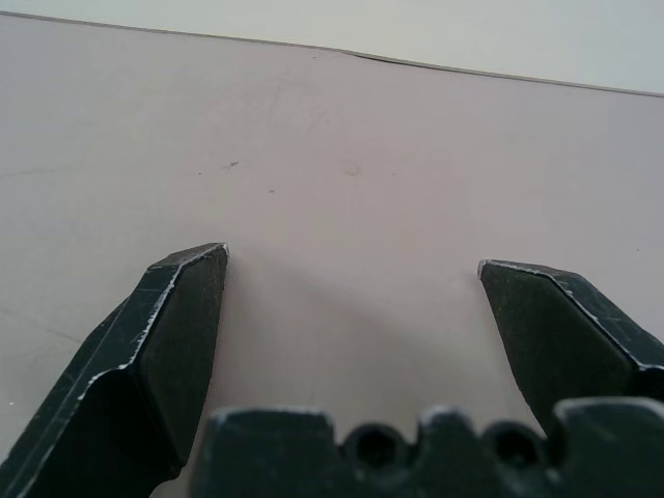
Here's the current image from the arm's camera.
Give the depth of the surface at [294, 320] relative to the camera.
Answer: About 9.8 cm.
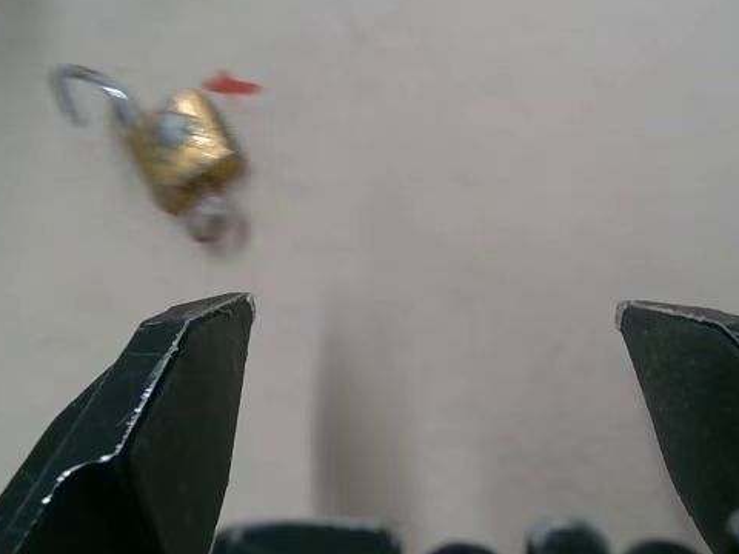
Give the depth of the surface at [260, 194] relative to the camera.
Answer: About 14.5 cm.
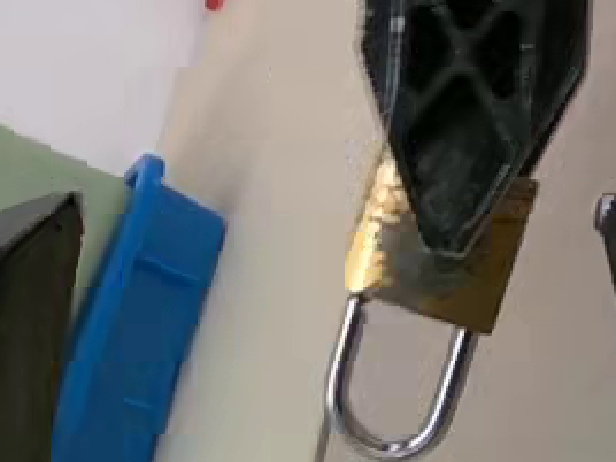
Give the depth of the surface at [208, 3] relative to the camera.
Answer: About 79.1 cm.
